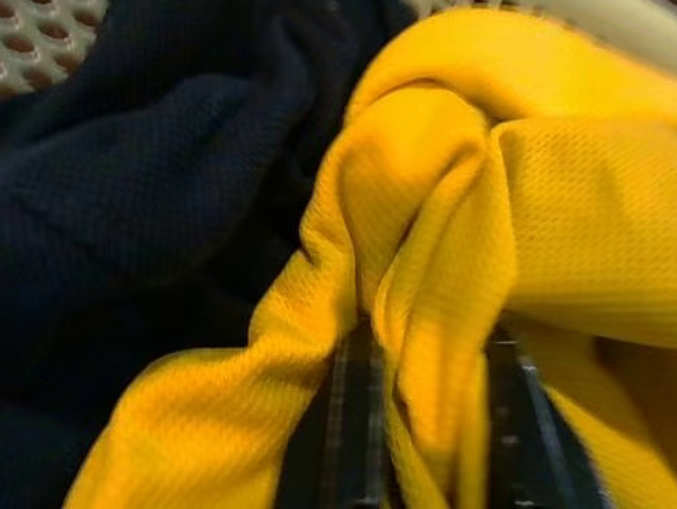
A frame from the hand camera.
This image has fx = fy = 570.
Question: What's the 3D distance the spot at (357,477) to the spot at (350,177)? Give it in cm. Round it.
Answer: The straight-line distance between the spot at (357,477) and the spot at (350,177) is 5 cm.

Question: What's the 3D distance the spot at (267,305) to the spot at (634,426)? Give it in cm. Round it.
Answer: The straight-line distance between the spot at (267,305) and the spot at (634,426) is 7 cm.

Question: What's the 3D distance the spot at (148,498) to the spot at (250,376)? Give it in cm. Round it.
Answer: The straight-line distance between the spot at (148,498) and the spot at (250,376) is 2 cm.

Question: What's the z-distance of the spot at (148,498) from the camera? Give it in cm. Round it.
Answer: The distance from the camera to the spot at (148,498) is 8 cm.

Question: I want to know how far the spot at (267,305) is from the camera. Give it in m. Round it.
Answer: Relative to the camera, the spot at (267,305) sits at a depth of 0.10 m.

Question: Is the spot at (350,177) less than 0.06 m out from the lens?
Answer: No.

